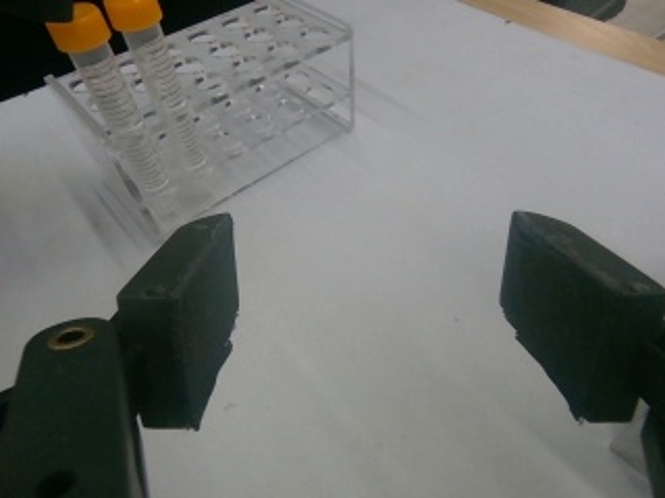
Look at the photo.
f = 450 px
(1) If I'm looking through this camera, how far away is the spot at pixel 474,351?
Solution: 8.1 in.
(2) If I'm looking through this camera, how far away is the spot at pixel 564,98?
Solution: 13.0 in.
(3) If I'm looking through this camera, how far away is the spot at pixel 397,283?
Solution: 9.2 in.
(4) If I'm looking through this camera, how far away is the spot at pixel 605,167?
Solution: 11.1 in.
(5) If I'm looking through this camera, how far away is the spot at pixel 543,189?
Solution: 10.7 in.
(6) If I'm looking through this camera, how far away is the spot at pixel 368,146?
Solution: 12.0 in.
